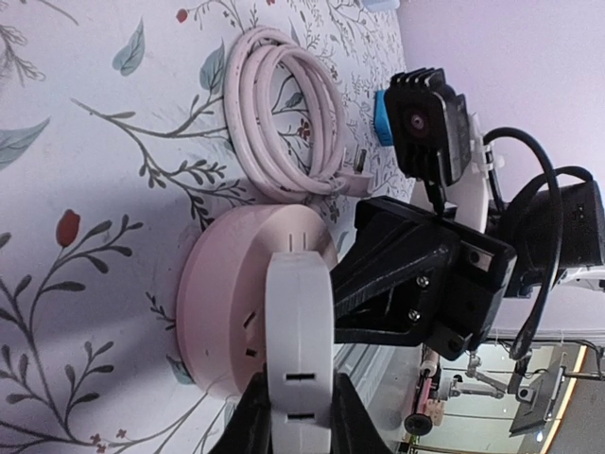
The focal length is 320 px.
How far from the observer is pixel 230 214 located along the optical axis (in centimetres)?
13.7

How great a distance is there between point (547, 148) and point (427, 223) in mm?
643

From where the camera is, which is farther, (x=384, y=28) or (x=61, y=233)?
(x=384, y=28)

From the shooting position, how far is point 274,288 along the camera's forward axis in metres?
0.08

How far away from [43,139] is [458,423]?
4743 millimetres

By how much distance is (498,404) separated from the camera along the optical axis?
3.02 m

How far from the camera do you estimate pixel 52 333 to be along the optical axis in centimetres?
7.3

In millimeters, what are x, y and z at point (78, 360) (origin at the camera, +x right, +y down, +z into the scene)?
(-70, 44, 80)

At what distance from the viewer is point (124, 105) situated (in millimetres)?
97

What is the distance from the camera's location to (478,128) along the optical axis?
0.14m

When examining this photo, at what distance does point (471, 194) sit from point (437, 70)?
0.229ft

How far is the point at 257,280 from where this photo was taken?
117mm

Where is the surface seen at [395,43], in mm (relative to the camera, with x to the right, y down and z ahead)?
(187, -350, 542)

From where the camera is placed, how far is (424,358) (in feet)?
2.75

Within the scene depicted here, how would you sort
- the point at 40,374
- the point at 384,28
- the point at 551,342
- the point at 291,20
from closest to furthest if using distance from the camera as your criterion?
the point at 40,374 < the point at 291,20 < the point at 384,28 < the point at 551,342

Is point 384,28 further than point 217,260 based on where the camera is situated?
Yes

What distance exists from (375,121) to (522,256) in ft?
0.78
